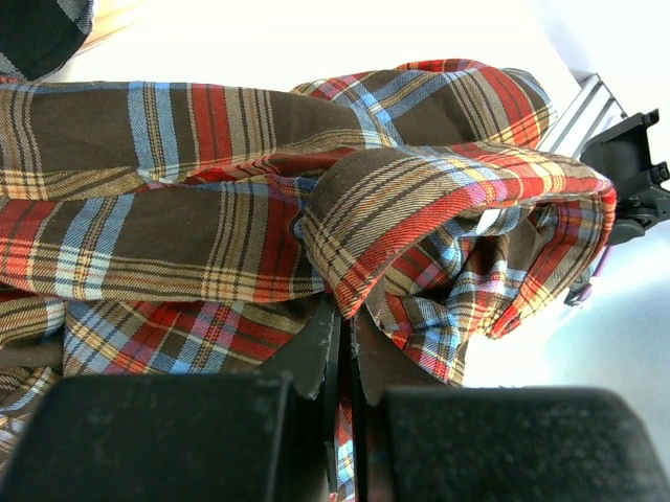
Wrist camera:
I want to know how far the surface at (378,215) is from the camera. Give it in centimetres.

About 12.7 cm

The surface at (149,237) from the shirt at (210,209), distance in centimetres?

About 3.3 cm

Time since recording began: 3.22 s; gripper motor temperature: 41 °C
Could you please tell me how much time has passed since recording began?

3.22 seconds

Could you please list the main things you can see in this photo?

I can see a plaid cloth garment, a black gripper, a white surface, a black device at the right and a dark piece of fabric at the top left.

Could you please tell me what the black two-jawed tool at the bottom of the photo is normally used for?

It is normally used for grasping and holding objects.

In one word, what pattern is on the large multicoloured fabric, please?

Plaid

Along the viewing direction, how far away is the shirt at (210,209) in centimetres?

About 21.1 cm

